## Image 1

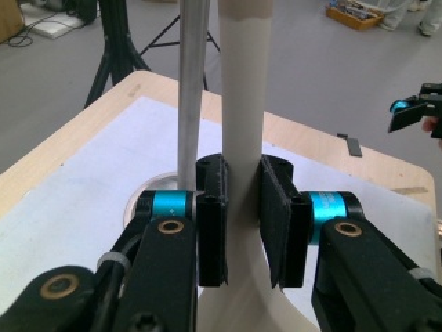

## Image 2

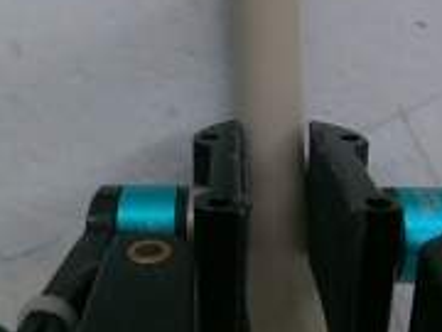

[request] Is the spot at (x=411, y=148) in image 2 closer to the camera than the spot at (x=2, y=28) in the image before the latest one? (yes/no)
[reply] yes
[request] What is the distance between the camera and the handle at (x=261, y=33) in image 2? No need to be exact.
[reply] 0.1 m
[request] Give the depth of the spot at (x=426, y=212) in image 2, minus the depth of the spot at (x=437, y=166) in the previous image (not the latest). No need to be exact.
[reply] -1.4 m
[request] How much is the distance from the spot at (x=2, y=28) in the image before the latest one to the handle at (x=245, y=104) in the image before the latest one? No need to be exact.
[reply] 2.3 m
